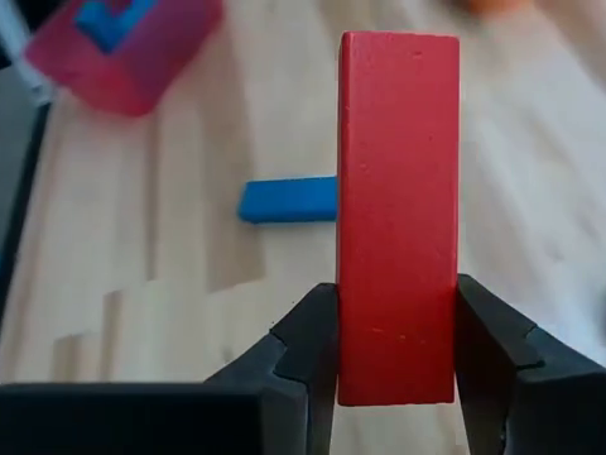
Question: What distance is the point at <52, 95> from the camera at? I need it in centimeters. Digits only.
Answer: 49.5

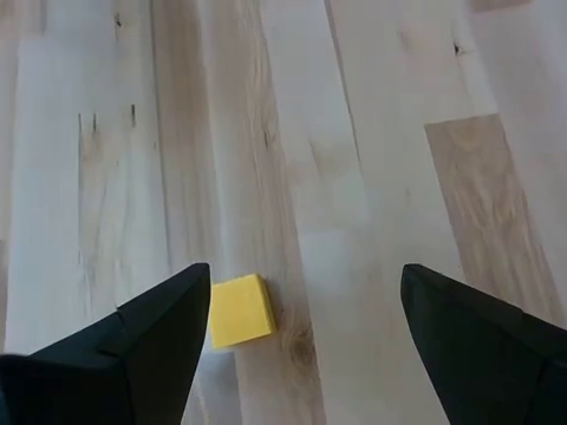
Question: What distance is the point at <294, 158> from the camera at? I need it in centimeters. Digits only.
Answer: 23.5

